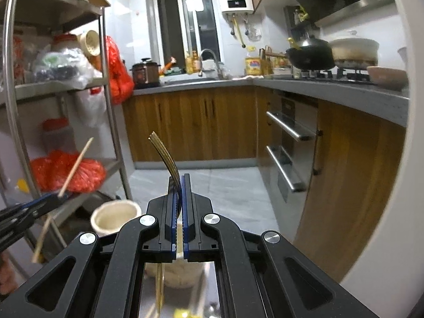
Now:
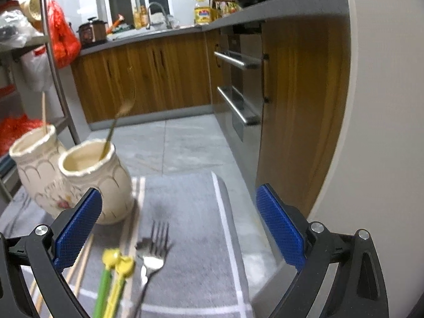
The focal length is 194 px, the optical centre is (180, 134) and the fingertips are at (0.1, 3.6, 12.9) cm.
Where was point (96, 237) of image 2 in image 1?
[166, 298]
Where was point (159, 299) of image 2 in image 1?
out of view
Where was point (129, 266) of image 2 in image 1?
out of view
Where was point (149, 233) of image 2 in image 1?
[214, 298]
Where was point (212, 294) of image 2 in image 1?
out of view
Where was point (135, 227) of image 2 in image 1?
[202, 293]
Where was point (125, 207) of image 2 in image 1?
[194, 277]
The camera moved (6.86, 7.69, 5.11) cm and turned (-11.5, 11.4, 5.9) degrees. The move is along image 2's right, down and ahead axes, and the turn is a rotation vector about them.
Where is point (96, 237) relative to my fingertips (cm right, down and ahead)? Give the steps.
In image 1: (166, 298)
Lens distortion: too large to triangulate
Depth by eye ≈ 22.0 cm
Right of the camera ≈ -11.5 cm
Down from the camera ≈ 14.1 cm
Offset = (right, down, depth) - fingertips = (-11.5, 14.1, 22.0) - (0.1, 3.6, 12.9) = (-11.6, 10.5, 9.1) cm
Between the fingers? no
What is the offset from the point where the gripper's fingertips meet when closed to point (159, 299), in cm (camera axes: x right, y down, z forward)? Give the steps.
In image 1: out of view, so can't triangulate
Depth by eye ≈ 14.4 cm
Right of the camera ≈ -2.2 cm
Down from the camera ≈ 16.8 cm
Offset = (right, down, depth) - fingertips = (-2.2, 16.8, 14.4) - (0.1, 3.6, 12.9) = (-2.3, 13.2, 1.5) cm
Between the fingers? no
